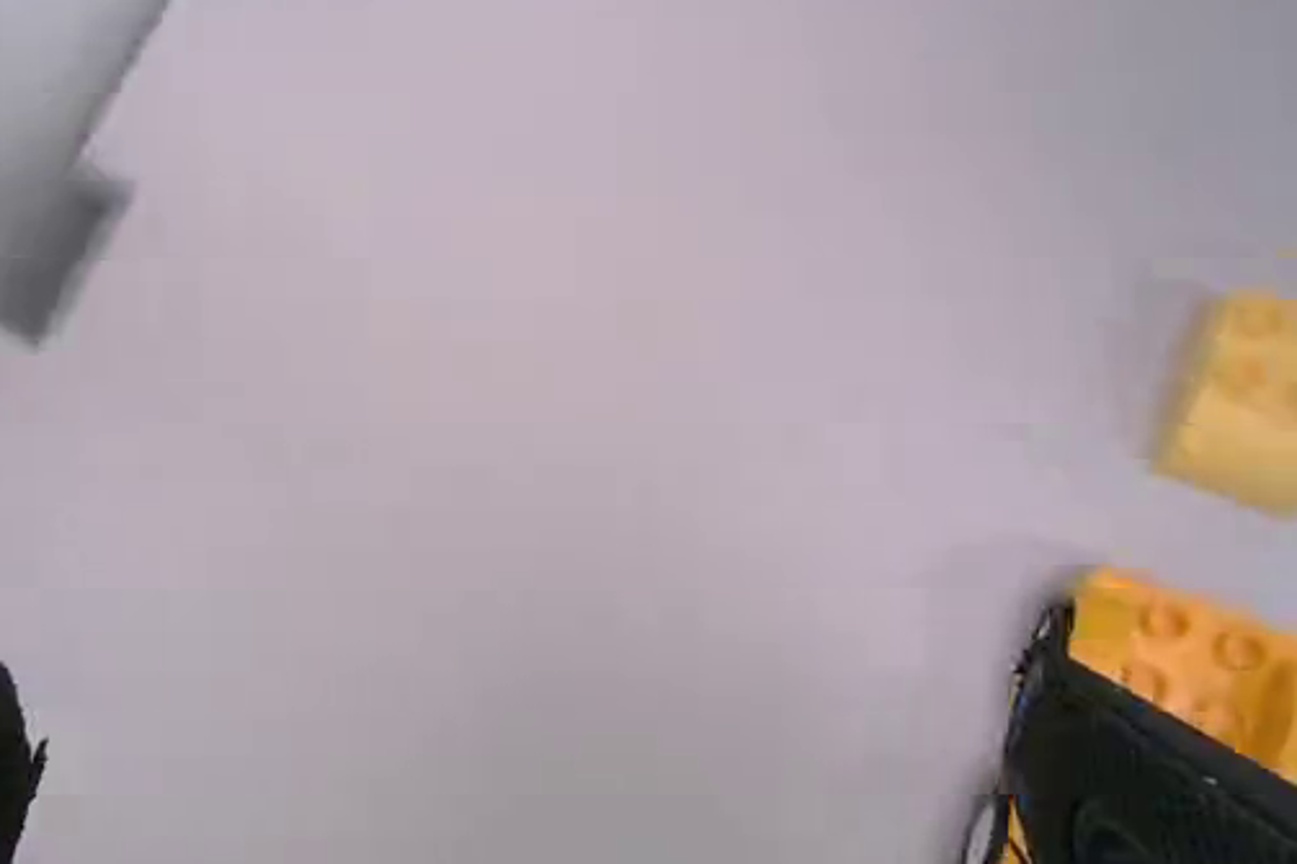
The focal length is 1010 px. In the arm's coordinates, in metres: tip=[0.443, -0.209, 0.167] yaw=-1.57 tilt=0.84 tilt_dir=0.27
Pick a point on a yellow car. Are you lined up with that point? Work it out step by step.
Yellow car: pixel (1189, 664)
Spot straight below the gripper: (725, 708)
Error right in the image ≈ 0.108 m
Error up in the image ≈ 0.008 m
Image right, in the arm's axes = (cos(yaw), sin(yaw)) = (cos(-1.57), sin(-1.57)) = (0.001, -1.000)
Image up, in the arm's axes = (-sin(yaw), cos(yaw)) = (1.000, 0.001)
Move = error right × image right + error up × image up = 0.108 × (0.001, -1.000) + 0.008 × (1.000, 0.001) = (0.008, -0.108) m
New position = tip + move = (0.443, -0.209) + (0.008, -0.108) = (0.451, -0.317) m
Length of the move = √(0.008² + (-0.108)²) = 0.108 m
Lined up (within 0.02 m)? 0.108 ≥ 0.02, so no
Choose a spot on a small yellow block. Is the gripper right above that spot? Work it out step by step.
Small yellow block: pixel (1246, 403)
Spot straight below the gripper: (725, 708)
Error right in the image ≈ 0.133 m
Error up in the image ≈ 0.069 m
Image right, in the arm's axes = (cos(yaw), sin(yaw)) = (cos(-1.57), sin(-1.57)) = (0.001, -1.000)
Image up, in the arm's axes = (-sin(yaw), cos(yaw)) = (1.000, 0.001)
Move = error right × image right + error up × image up = 0.133 × (0.001, -1.000) + 0.069 × (1.000, 0.001) = (0.069, -0.133) m
New position = tip + move = (0.443, -0.209) + (0.069, -0.133) = (0.512, -0.342) m
Length of the move = √(0.069² + (-0.133)²) = 0.150 m
Lined up (within 0.02 m)? 0.150 ≥ 0.02, so no
